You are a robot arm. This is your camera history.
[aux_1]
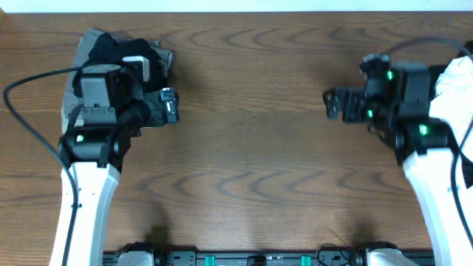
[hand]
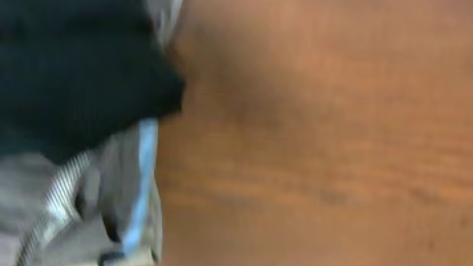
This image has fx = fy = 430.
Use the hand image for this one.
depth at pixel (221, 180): 341 mm
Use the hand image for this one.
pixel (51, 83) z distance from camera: 217 mm
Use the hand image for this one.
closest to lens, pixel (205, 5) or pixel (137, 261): pixel (137, 261)
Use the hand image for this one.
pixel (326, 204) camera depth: 344 mm
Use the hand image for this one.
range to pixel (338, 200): 347 mm
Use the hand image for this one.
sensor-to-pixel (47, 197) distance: 256 mm
